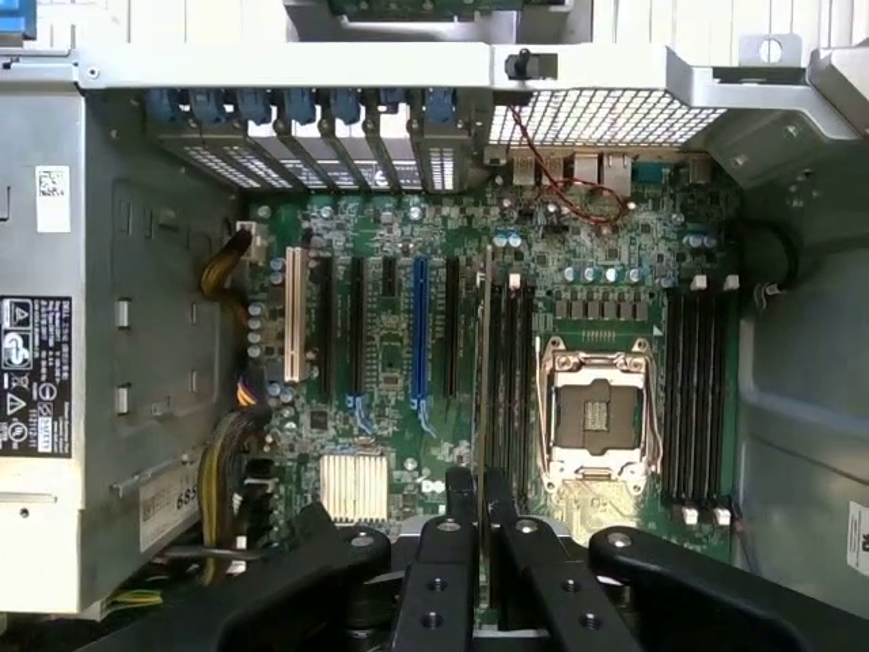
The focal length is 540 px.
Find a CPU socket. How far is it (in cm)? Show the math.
Pixel: (592, 393)
Endpoints: (594, 478), (598, 352)
Apparent span = √((598 − 594)² + (478 − 352)²) = 126 px
Actual span ≈ 8.1 cm
Depth = focal length × actual span ÷ apparent span = 540 × 8.1 ÷ 126 = 34.7 cm
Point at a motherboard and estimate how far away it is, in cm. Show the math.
Pixel: (478, 329)
Endpoints: (248, 353), (735, 362)
Apparent span = √((735 − 248)² + (362 − 353)²) = 487 px
Actual span ≈ 31.5 cm
Depth = focal length × actual span ÷ apparent span = 540 × 31.5 ÷ 487 = 34.9 cm
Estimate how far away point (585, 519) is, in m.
0.348
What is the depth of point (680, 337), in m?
0.343
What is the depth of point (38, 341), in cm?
20.8
